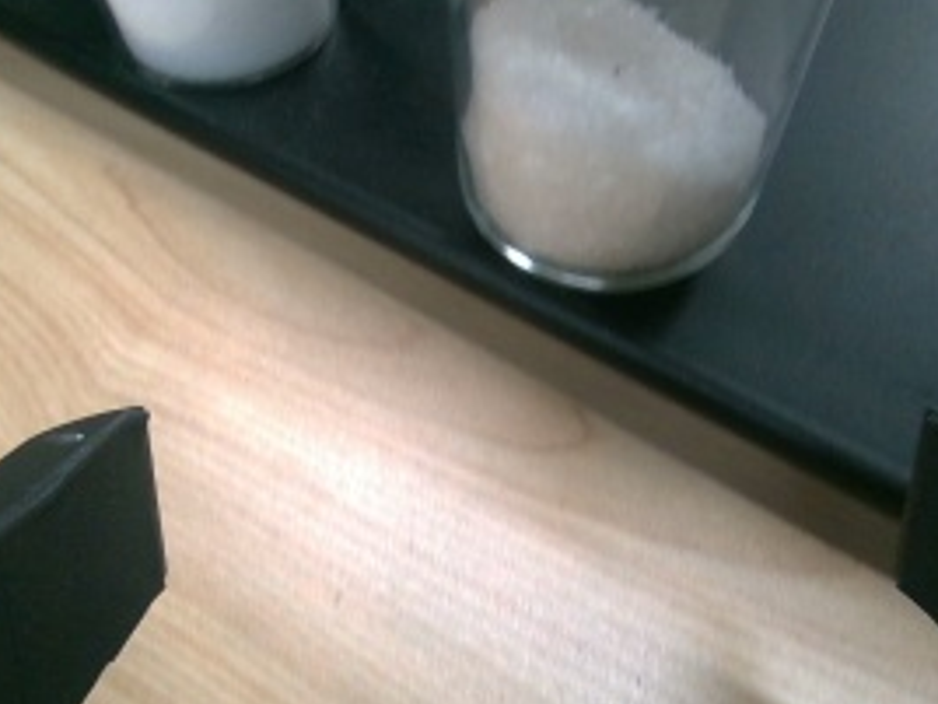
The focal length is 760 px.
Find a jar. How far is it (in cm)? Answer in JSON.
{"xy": [628, 57], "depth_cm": 10.7}
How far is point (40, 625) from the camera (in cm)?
6.7
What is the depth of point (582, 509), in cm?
14.1
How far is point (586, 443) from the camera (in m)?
0.149
